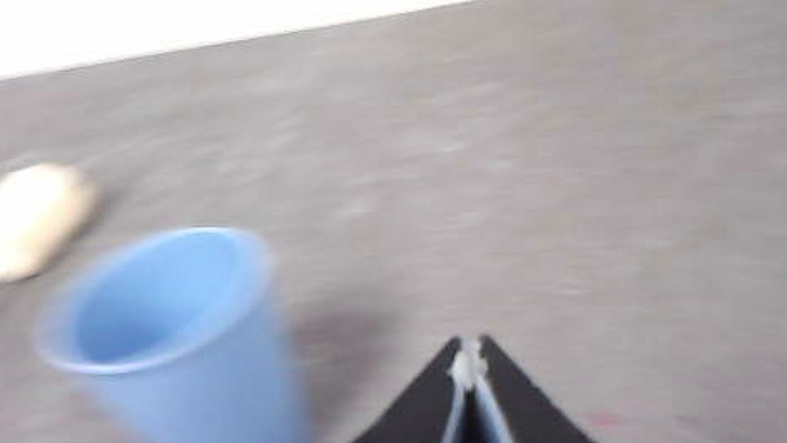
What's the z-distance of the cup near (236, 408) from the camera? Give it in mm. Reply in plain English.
The distance between the lens and the cup near (236, 408) is 308 mm.
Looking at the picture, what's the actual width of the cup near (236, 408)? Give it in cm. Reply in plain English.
The width across the cup near (236, 408) works out to 8.3 cm.
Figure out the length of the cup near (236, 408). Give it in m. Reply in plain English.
A ruler laid along the cup near (236, 408) would read about 0.120 m.
